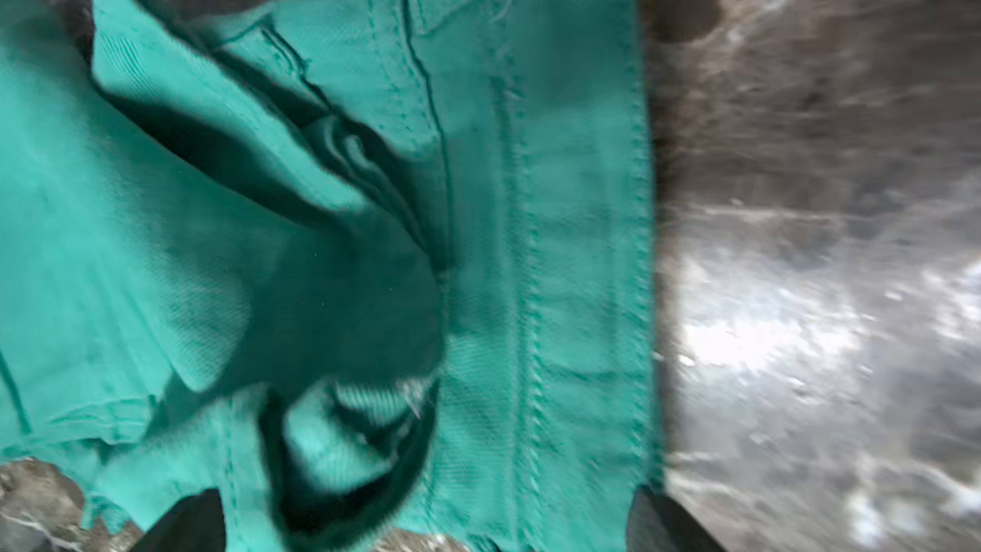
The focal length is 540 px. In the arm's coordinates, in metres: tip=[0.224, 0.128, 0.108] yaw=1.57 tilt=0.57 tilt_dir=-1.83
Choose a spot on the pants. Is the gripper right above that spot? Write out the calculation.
Pants: at (242, 214)
Where the gripper would land: (559, 317)
Gap right in the image ≈ -0.099 m
Gap up in the image ≈ 0.020 m
Image right, in the arm's axes = (cos(yaw), sin(yaw)) = (cos(1.57), sin(1.57)) = (0.001, 1.000)
Image up, in the arm's axes = (-sin(yaw), cos(yaw)) = (-1.000, 0.001)
Move = gap right × image right + gap up × image up = -0.099 × (0.001, 1.000) + 0.020 × (-1.000, 0.001) = (-0.020, -0.099) m
Target = tip + move = (0.224, 0.128) + (-0.020, -0.099) = (0.204, 0.029) m
Distance to move = √((-0.020)² + (-0.099)²) = 0.101 m
Lined up (within 0.02 m)? 0.101 ≥ 0.02, so no
